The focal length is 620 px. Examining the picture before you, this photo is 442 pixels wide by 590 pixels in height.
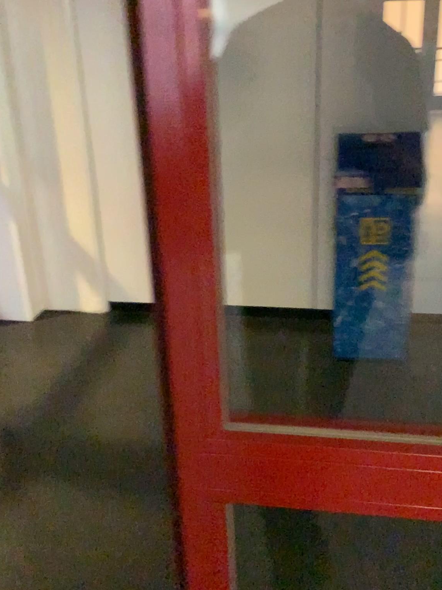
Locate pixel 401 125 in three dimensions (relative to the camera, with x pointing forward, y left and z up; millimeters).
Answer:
(1386, -405, 380)

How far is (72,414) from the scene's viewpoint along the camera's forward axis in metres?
2.77

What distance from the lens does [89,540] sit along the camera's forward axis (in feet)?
6.81

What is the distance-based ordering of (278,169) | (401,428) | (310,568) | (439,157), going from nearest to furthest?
(401,428), (278,169), (310,568), (439,157)

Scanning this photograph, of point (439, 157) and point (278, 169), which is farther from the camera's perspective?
point (439, 157)

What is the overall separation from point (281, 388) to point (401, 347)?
651 mm

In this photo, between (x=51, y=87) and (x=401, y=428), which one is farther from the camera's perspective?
(x=51, y=87)

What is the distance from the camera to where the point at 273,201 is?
5.07 feet

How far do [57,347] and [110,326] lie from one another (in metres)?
0.34

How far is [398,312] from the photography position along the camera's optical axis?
2.97m

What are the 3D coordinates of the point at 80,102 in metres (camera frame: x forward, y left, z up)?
(3.36, 0.76, 1.04)

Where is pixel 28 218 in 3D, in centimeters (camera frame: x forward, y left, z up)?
(362, 111, 44)

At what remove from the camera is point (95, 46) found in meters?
3.23

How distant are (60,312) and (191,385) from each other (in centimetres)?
326

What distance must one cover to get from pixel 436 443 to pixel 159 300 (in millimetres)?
347

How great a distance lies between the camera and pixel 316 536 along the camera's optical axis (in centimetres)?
204

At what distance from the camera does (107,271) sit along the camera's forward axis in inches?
146

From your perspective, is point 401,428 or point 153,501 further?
point 153,501

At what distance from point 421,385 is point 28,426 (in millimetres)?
1774

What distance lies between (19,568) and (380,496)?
163 centimetres

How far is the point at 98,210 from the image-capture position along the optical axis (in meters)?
3.59

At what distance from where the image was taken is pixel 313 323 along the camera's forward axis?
11.2ft

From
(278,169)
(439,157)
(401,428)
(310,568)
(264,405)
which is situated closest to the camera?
(401,428)
